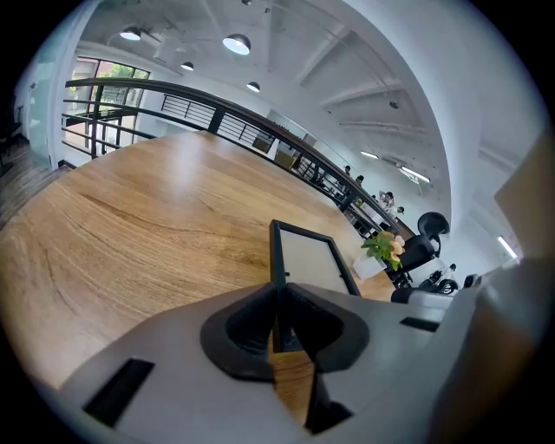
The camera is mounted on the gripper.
- camera depth of the spot at <317, 195>: 79.0 centimeters
- distance from camera to the spot at <284, 99>: 404.9 centimeters
- the spot at <236, 212> distance to camera: 23.8 centimeters
- camera range gap the spot at <384, 250> over the spot at <192, 286>: 15.0 centimeters
- the spot at <192, 286> to the spot at <275, 281> dist: 8.5 centimeters
- estimated depth of the spot at <364, 121>: 333.8 centimeters
